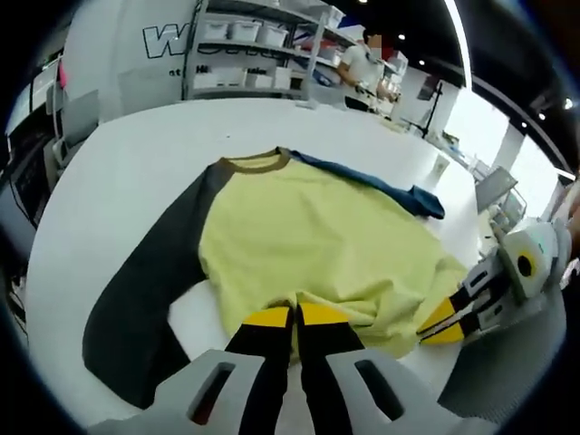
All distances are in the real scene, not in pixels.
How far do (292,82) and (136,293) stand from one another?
10.156ft

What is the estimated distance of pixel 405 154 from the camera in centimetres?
67.2

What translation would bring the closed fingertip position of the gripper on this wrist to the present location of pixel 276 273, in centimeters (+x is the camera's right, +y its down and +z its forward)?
(-1.4, 0.5, 5.6)

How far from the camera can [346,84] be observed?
135.6 centimetres

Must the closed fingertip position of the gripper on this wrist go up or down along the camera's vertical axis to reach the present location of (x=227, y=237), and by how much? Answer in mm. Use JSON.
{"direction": "up", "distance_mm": 27}

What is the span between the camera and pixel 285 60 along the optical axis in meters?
2.222

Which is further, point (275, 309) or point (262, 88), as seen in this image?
point (262, 88)

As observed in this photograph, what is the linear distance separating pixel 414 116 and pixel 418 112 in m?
0.172

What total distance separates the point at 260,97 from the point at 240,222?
108.87 inches

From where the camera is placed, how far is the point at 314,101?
91.2cm

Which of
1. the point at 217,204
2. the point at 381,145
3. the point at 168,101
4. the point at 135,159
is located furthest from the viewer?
the point at 168,101

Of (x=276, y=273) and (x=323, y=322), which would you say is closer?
(x=323, y=322)

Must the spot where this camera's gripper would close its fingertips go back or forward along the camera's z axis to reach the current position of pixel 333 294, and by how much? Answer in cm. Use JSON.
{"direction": "forward", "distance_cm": 3.1}

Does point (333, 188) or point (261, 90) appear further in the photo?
point (261, 90)

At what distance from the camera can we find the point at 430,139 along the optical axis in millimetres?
2454

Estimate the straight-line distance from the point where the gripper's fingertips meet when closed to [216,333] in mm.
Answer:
75

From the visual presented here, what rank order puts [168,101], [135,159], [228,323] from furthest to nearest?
[168,101] → [135,159] → [228,323]

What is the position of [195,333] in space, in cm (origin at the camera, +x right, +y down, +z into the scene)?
(-8.0, 9.6, 12.1)

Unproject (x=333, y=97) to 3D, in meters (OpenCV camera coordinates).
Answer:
(0.315, -0.950, 1.302)

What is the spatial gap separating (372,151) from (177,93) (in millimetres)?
2416

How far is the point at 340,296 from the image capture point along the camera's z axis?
0.148 m

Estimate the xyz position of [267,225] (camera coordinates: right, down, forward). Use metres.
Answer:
(-0.031, 0.010, 0.227)

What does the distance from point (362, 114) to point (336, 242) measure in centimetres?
148.0

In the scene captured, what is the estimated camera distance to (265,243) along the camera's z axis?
0.674 feet

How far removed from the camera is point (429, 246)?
0.851 feet

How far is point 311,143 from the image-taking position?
1.549 ft

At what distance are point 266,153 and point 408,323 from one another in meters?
0.364
